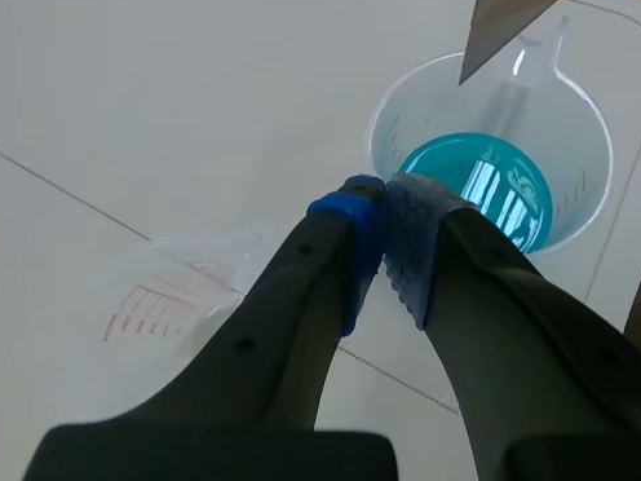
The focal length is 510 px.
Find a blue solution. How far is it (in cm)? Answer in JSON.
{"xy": [485, 170], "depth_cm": 25.7}
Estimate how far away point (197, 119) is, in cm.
31.8
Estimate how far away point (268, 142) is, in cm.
30.6
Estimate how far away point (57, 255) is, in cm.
29.5
